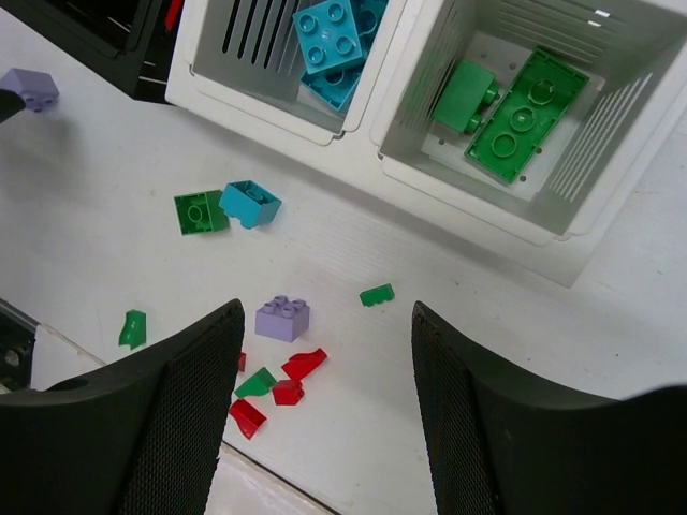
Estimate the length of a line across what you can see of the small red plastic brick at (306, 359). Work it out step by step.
Actual size ≈ 3.4 cm
Edge pixels: (288, 376), (319, 348)
Size in the image = √((319 - 288)² + (376 - 348)²) = 42 px
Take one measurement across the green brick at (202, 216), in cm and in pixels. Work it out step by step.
Actual size ≈ 3.1 cm
Edge pixels: (198, 194), (205, 232)
Size in the image = √((205 - 198)² + (232 - 194)²) = 39 px
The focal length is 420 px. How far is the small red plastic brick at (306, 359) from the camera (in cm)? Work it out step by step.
Depth = focal length × actual size / size in the image = 420 × 3.4 / 42 = 34.0 cm
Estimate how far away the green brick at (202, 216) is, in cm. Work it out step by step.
Depth = focal length × actual size / size in the image = 420 × 3.1 / 39 = 33.4 cm
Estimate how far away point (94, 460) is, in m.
0.061
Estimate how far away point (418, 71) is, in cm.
16.0
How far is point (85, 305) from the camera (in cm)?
42.8
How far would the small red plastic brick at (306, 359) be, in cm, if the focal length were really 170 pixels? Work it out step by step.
Depth = focal length × actual size / size in the image = 170 × 3.4 / 42 = 13.8 cm
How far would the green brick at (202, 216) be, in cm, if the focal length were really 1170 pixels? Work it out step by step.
Depth = focal length × actual size / size in the image = 1170 × 3.1 / 39 = 93.0 cm
